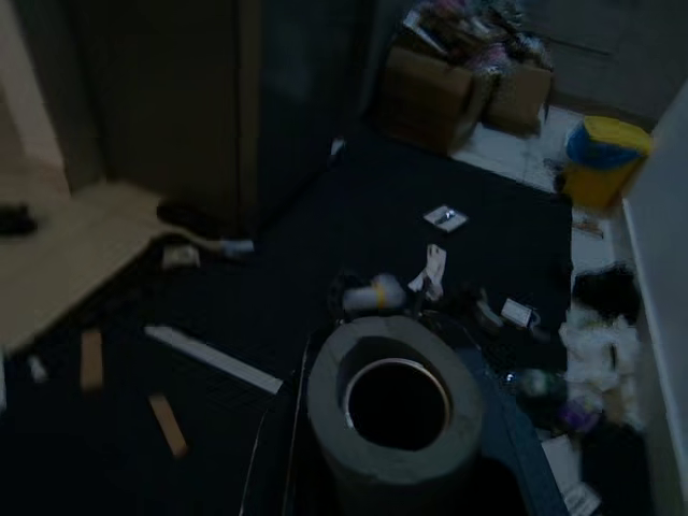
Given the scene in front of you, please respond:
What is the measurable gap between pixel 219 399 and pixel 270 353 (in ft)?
0.51

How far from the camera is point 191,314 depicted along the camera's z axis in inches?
42.42

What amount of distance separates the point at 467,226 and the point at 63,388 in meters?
1.25

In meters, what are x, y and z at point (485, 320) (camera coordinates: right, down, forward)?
(0.388, 0.176, 1.187)

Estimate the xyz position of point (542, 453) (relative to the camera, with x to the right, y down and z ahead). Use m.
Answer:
(0.030, 0.030, 0.066)

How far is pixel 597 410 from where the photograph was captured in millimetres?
1042

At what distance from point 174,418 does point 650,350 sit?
3.815 ft

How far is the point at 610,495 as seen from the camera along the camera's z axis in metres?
0.91

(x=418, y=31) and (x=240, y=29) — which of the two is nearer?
(x=240, y=29)

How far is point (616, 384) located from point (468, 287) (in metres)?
0.43

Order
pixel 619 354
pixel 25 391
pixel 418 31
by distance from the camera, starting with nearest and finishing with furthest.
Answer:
pixel 25 391
pixel 619 354
pixel 418 31

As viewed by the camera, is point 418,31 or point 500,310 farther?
point 418,31

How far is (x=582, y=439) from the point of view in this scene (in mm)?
992

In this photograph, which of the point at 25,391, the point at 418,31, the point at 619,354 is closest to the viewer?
the point at 25,391

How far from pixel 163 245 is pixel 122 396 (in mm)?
463

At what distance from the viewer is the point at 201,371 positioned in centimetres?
97.2

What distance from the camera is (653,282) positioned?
50.00 inches

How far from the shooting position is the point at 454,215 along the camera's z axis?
155.4 centimetres

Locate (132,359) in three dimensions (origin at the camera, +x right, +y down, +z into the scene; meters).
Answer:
(-0.463, 0.229, 0.968)

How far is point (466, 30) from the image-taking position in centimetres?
180.0

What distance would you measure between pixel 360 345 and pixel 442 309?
1185mm

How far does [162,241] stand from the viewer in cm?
125.1
